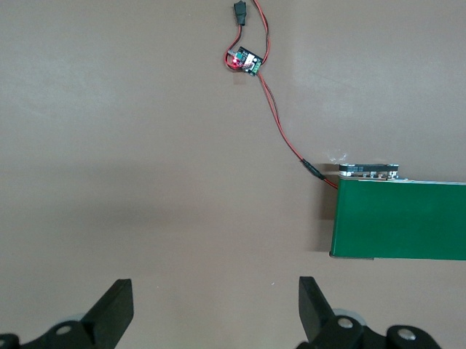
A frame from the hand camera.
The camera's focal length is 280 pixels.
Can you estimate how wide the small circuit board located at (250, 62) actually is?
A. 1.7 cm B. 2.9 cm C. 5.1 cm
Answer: C.
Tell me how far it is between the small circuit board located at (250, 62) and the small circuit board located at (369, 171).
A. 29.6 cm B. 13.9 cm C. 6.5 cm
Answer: A.
